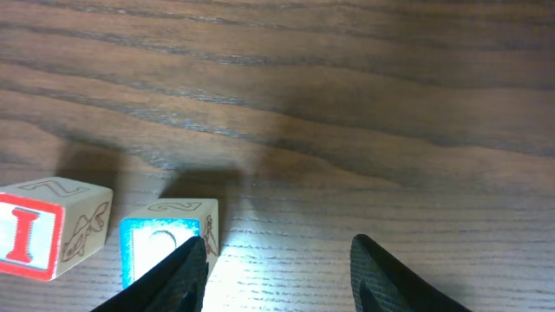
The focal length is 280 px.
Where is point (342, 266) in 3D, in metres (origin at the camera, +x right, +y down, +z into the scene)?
(0.032, 0.053, 0.132)

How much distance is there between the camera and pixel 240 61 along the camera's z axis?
126 millimetres

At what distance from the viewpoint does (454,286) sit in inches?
5.20

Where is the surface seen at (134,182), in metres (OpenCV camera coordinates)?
(-0.066, 0.013, 0.131)

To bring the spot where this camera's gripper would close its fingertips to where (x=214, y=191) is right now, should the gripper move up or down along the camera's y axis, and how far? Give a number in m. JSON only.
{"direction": "up", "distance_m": 0.018}

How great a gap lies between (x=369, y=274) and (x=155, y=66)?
119 mm

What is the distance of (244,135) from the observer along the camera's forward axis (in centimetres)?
12.8

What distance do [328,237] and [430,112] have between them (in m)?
0.073

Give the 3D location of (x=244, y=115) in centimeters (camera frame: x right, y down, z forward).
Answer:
(-1.4, -1.8, 12.8)

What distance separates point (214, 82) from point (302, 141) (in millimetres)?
48

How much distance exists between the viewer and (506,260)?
13.0cm

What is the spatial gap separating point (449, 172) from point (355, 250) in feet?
0.232

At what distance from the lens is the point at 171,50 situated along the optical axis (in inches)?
4.97

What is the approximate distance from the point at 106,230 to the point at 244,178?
70 millimetres

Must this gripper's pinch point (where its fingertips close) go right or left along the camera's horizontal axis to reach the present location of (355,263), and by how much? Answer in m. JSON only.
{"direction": "right", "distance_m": 0.025}

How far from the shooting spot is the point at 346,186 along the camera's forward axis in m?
0.129

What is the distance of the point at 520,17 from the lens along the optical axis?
12.2 centimetres

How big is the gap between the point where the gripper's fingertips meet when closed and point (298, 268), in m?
0.044

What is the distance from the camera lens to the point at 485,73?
0.124 m

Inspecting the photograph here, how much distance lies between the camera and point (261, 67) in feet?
0.413

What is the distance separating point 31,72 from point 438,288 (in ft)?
0.705

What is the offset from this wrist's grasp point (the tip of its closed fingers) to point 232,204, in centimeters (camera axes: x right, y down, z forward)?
(-1.9, -1.2, 3.6)
